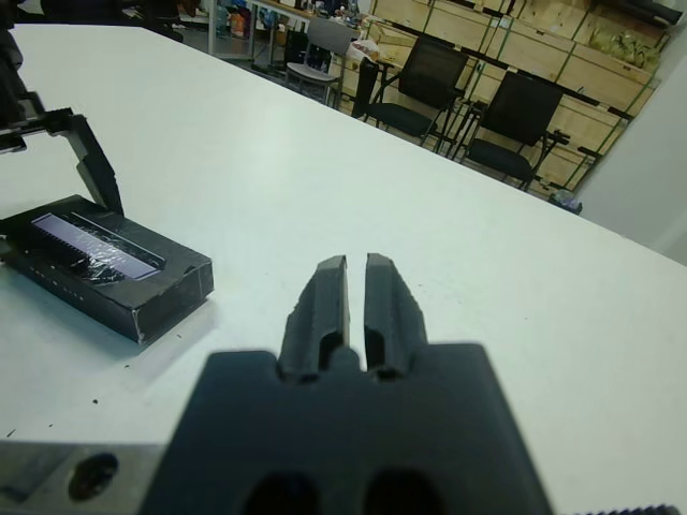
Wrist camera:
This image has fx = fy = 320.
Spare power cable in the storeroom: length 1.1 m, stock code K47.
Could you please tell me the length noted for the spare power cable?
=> 1.1 m
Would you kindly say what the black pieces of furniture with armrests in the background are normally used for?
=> They are normally used for sitting on.
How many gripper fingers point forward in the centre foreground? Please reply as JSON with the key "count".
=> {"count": 2}
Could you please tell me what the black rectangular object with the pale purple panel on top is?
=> A black box
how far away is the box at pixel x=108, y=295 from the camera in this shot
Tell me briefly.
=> 0.16 m, roughly.
